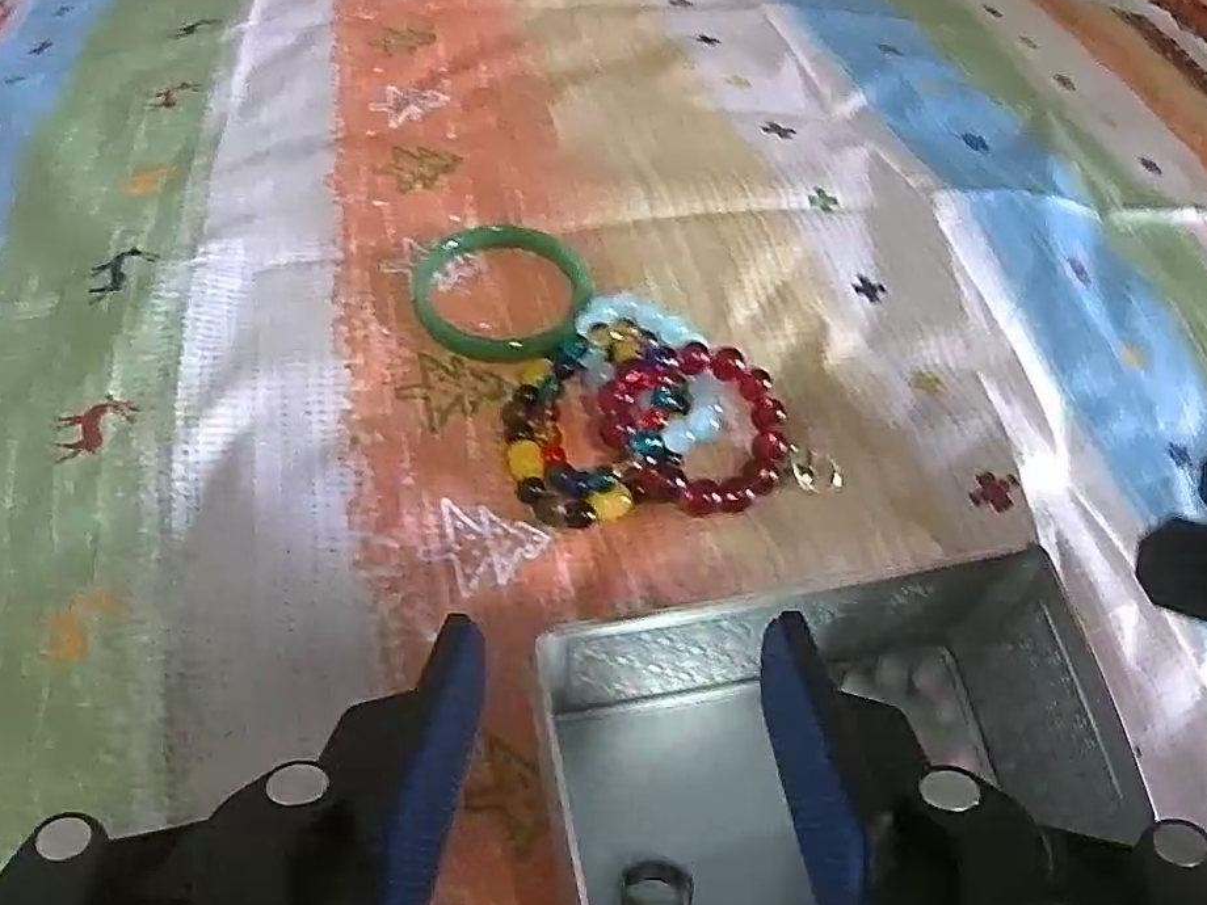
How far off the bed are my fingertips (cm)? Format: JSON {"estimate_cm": 10.5}
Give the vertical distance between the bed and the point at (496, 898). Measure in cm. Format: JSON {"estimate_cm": 0.0}
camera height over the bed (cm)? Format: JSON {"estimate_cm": 23.1}
